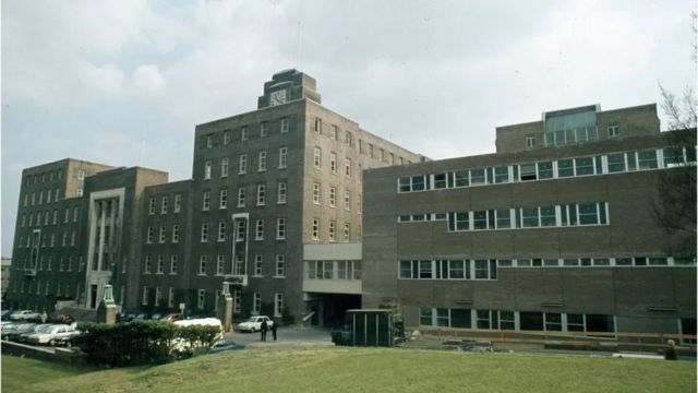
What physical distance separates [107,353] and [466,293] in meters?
25.2

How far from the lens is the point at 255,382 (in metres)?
17.9

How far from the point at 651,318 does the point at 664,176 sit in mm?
9097

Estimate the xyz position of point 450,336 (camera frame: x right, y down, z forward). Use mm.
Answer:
(7340, 10088, 37312)

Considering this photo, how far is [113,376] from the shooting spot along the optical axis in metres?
24.0

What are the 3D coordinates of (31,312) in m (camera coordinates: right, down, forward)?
(-41.71, 15.24, 68.00)

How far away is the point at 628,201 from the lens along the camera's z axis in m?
34.6

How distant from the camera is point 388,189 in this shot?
45938 millimetres

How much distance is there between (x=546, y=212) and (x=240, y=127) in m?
37.0

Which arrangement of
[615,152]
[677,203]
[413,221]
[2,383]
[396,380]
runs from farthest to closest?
[413,221] → [615,152] → [677,203] → [2,383] → [396,380]

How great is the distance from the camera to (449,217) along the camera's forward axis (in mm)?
41969

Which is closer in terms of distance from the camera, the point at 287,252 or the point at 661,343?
the point at 661,343

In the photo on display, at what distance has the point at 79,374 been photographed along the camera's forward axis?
84.5 ft

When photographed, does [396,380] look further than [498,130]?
No

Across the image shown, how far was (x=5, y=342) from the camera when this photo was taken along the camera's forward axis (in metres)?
36.5

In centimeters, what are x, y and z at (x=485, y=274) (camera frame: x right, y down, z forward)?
(1043, 594, 3950)

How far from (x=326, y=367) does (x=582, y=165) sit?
25.9 metres

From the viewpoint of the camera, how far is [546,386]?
14.4m

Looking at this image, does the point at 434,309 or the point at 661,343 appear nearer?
the point at 661,343

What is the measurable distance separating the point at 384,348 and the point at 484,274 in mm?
15820

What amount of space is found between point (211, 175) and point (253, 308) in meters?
17.9

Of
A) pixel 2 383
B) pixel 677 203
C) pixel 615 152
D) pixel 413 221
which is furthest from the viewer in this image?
pixel 413 221

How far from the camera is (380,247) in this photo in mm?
45406
